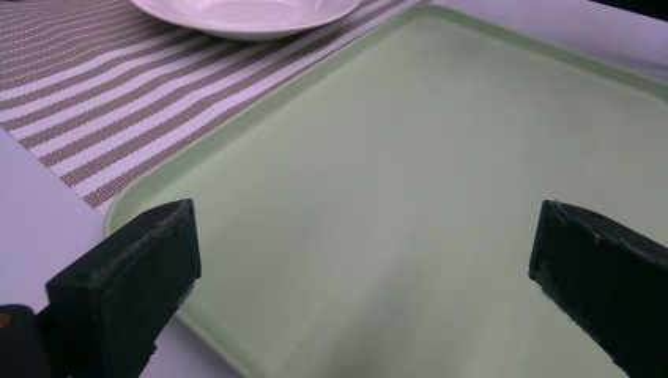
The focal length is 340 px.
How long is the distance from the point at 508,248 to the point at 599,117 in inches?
6.86

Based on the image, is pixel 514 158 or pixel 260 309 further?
pixel 514 158

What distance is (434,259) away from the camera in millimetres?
177

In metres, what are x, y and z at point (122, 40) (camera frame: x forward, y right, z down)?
(0.286, -0.179, -0.126)

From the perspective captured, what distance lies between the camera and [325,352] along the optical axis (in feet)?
0.470

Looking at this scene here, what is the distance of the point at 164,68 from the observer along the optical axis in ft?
0.875

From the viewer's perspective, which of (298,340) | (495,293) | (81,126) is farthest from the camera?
(81,126)

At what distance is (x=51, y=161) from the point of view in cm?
19.9

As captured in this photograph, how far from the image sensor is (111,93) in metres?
0.242

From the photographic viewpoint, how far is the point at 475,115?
10.26 inches

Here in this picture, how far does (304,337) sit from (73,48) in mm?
295

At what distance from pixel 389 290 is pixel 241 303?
6.9 cm

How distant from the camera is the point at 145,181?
18.1cm

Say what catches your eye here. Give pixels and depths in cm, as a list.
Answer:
- tray [440,158]: 22.7 cm

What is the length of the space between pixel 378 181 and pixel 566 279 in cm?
13.6

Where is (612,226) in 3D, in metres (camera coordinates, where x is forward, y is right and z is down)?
(0.071, 0.058, 0.008)

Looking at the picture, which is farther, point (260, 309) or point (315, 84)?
point (315, 84)

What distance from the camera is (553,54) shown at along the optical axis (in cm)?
32.8
